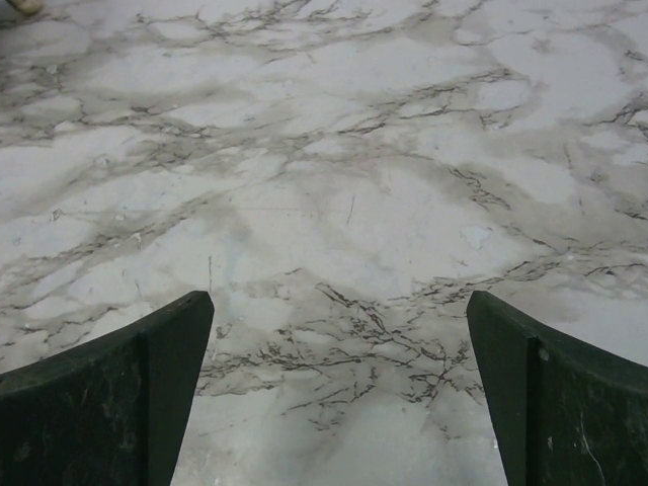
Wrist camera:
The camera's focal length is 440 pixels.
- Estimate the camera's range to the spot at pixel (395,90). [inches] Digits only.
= 11.6
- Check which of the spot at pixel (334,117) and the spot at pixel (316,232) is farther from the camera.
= spot at pixel (334,117)
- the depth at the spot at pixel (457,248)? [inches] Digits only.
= 8.8
